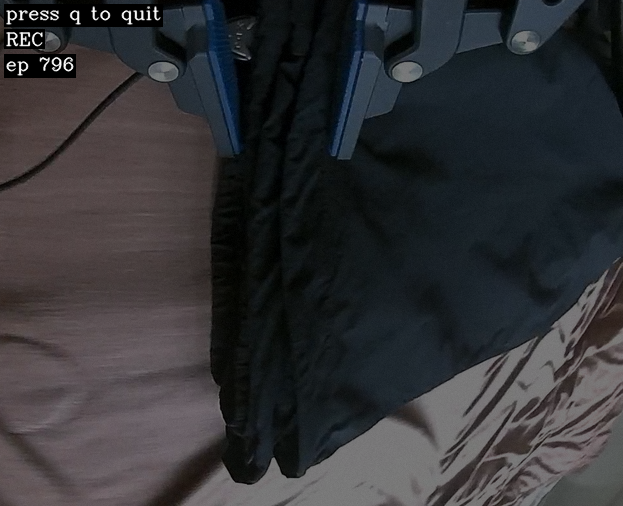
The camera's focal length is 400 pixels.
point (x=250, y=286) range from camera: 5.7 inches
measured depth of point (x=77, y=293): 5.6 inches
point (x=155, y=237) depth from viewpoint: 6.1 inches
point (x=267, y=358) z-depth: 6.0 inches
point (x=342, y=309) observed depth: 6.2 inches
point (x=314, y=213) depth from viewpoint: 5.4 inches
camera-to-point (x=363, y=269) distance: 6.2 inches
